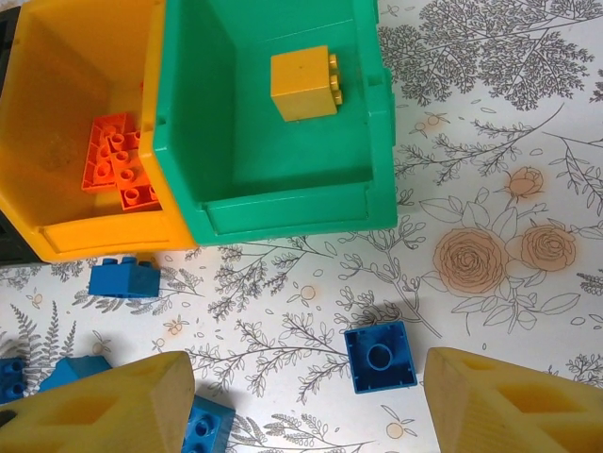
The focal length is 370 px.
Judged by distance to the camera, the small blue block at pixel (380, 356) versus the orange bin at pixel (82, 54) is closer.
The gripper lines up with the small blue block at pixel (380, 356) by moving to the right.
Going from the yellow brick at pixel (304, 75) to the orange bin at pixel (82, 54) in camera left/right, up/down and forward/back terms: 177 mm to the left, 41 mm up and 57 mm forward.
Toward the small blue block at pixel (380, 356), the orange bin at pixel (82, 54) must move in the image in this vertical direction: down.
